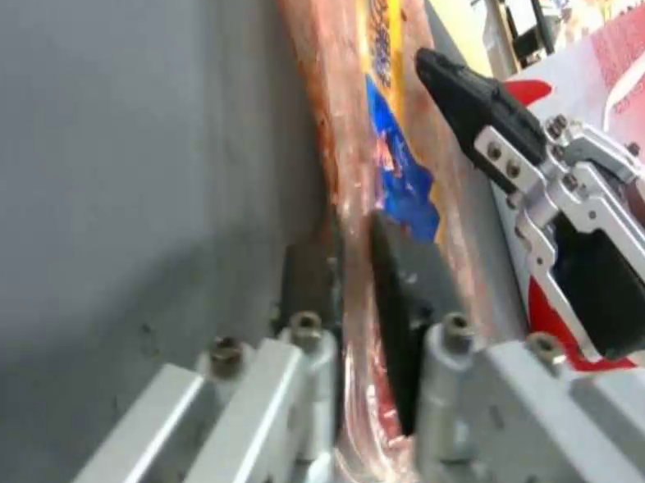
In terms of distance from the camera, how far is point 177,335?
4.09 inches

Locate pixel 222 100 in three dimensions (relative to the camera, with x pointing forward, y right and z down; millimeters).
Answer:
(140, -35, -38)

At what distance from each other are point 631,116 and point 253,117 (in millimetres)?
347

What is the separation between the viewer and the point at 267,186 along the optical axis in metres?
0.148

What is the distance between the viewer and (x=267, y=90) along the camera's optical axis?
0.164m

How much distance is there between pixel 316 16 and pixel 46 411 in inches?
5.09

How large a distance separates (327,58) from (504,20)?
5.446 ft

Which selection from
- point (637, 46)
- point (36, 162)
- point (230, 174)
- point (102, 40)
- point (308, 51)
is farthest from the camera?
point (637, 46)

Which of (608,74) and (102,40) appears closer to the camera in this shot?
(102,40)

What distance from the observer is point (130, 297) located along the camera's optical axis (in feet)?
0.317

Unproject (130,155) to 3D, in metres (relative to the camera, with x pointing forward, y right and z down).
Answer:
(0.106, -0.052, -0.017)

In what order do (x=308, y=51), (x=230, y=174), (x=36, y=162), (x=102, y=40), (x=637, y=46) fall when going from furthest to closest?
(x=637, y=46) > (x=308, y=51) > (x=230, y=174) > (x=102, y=40) > (x=36, y=162)

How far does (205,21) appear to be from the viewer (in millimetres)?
144

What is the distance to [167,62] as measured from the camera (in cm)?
12.5

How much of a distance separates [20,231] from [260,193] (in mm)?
75

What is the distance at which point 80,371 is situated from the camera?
8.4 centimetres

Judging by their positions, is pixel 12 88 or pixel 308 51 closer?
pixel 12 88

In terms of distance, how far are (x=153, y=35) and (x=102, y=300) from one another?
0.219 ft

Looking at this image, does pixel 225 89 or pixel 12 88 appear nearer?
pixel 12 88

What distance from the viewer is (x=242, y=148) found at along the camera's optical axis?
14.2 cm

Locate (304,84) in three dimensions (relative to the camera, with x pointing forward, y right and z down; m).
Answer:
(0.188, -0.009, -0.056)

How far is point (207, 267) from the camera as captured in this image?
0.117 meters

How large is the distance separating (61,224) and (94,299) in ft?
0.048
